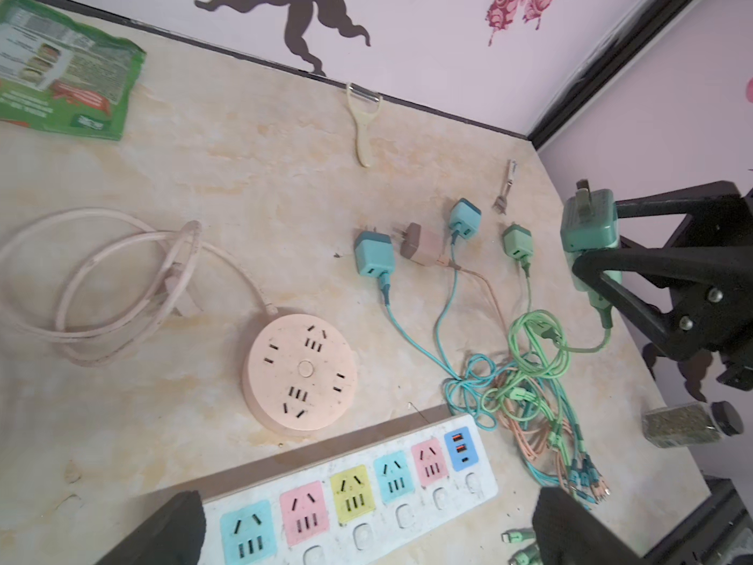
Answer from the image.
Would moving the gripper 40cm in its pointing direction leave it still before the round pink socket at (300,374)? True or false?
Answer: False.
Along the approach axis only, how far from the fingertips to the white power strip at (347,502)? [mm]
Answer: 133mm ahead.
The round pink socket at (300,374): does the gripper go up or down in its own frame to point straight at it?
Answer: Go down.
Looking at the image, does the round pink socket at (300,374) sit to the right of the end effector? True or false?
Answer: False.
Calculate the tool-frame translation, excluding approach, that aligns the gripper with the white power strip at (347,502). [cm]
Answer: Go 1.4cm to the left and 17.6cm down.
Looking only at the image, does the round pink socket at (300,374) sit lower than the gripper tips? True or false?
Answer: False.
